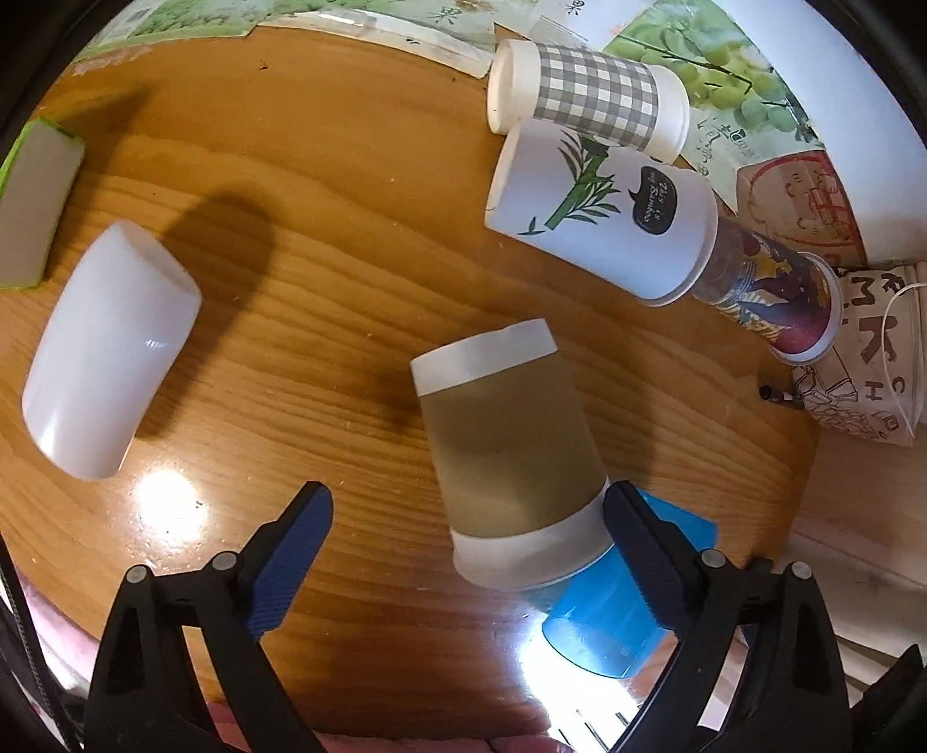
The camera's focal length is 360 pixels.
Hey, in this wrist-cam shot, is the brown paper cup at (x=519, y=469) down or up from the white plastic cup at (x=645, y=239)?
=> down
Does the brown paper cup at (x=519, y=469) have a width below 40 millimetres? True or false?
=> false
